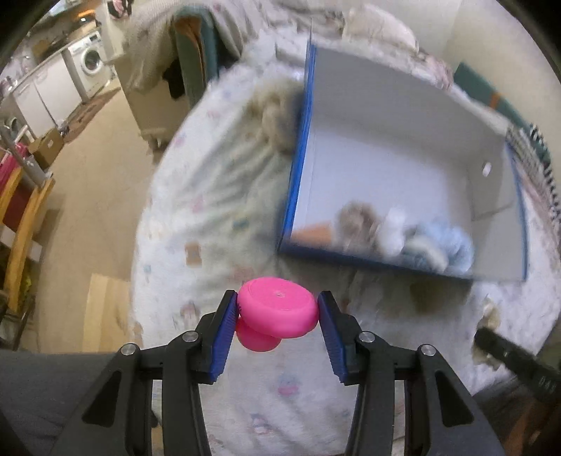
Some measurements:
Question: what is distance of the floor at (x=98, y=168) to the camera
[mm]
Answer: 909 mm, roughly.

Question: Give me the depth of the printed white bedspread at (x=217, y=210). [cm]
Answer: The depth is 25.5 cm.

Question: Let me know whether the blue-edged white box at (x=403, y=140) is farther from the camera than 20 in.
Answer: no

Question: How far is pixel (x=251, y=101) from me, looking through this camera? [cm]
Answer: Maybe 32.1 cm.

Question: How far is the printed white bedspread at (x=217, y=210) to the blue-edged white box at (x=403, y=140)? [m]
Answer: 0.306 m

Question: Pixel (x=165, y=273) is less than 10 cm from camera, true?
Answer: no

